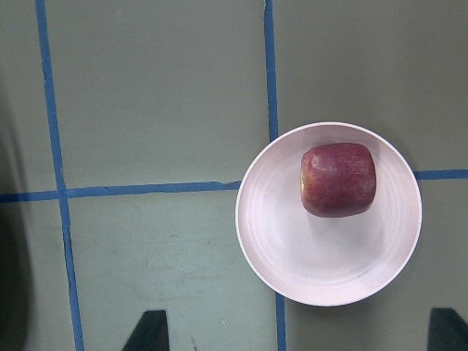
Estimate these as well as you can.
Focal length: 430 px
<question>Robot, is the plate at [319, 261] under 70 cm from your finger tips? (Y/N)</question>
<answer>Y</answer>
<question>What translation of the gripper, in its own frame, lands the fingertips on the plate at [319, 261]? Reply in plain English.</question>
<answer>The TCP reaches the plate at [319, 261] after a tool-frame translation of 4.1 cm to the right, 7.9 cm down and 31.8 cm forward.</answer>
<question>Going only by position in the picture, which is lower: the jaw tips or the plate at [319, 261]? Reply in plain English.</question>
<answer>The jaw tips are lower in the picture.</answer>
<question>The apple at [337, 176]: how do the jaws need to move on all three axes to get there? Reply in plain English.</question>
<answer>The fingertips need to go 4.8 cm to the right, 2.5 cm up and 24.6 cm forward.</answer>
